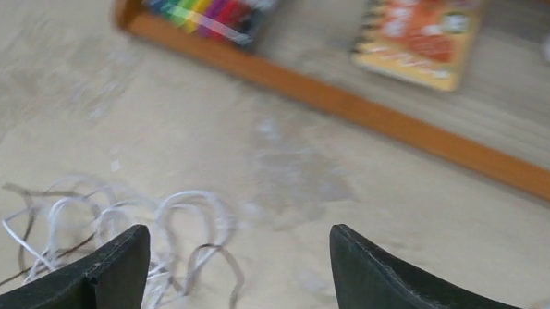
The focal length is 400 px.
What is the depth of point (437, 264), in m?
0.31
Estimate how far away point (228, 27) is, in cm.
33.9
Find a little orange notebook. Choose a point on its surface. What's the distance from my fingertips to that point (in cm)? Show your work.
Where the fingertips would meet: at (238, 232), depth ≈ 15.0 cm
Little orange notebook: at (424, 9), depth ≈ 33.1 cm
Forward = object depth - fingertip depth = 33.1 - 15.0 = 18.1 cm
Right of the fingertips ≈ 15.3 cm
Down from the fingertips ≈ -16.7 cm
Distance = sqrt(forward^2 + right^2 + down^2) = sqrt(18.1^2 + 15.3^2 + (-16.7)^2) = 29.0 cm
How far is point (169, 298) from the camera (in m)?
0.32
